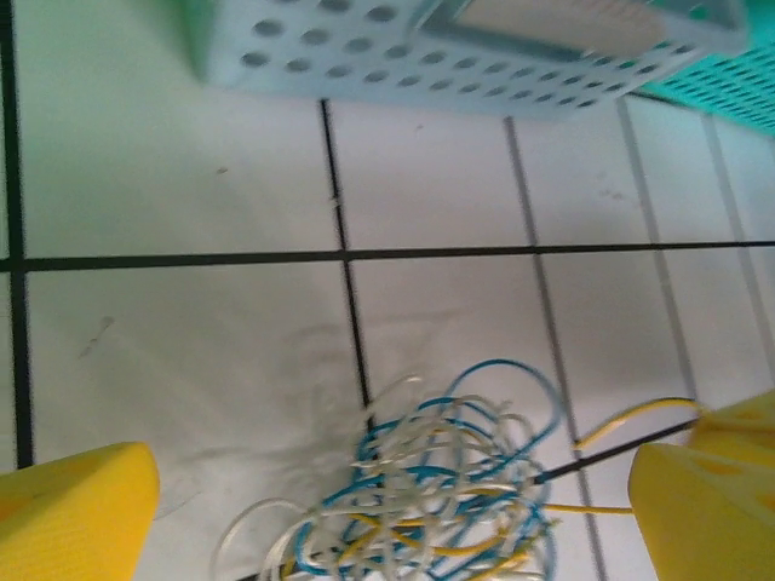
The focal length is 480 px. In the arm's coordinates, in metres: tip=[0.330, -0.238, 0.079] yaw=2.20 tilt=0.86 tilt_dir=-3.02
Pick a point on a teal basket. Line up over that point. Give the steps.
Teal basket: pixel (728, 87)
Going straight down, the gripper lands at: (281, 448)
Offset right in the image: about 0.253 m
Offset up in the image: about 0.204 m
Image right, in the arm's axes = (cos(yaw), sin(yaw)) = (cos(2.20), sin(2.20)) = (-0.589, 0.808)
Image up, in the arm's axes = (-sin(yaw), cos(yaw)) = (-0.808, -0.589)
Move = offset right * image right + offset up * image up = 0.253 * (-0.589, 0.808) + 0.204 * (-0.808, -0.589) = (-0.314, 0.084) m
New position = tip + move = (0.330, -0.238) + (-0.314, 0.084) = (0.016, -0.154) m
Length of the move = sqrt((-0.314)^2 + 0.084^2) = 0.325 m
Already lined up (within 0.02 m)? 0.325 >= 0.02, so no
